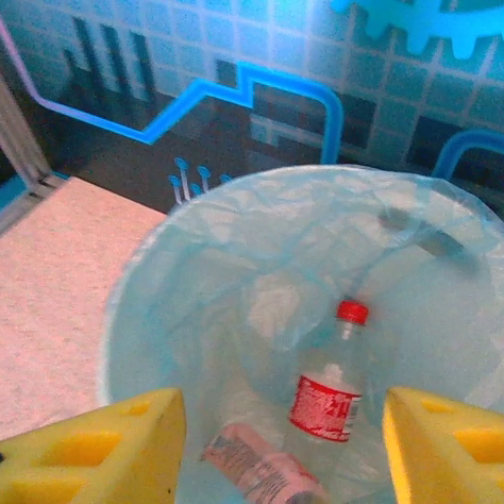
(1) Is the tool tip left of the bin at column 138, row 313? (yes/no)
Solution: No
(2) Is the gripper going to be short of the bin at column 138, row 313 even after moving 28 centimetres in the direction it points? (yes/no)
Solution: No
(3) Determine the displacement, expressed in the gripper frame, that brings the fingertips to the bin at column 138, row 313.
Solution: 8.4 centimetres left, 6.8 centimetres down and 13.6 centimetres forward
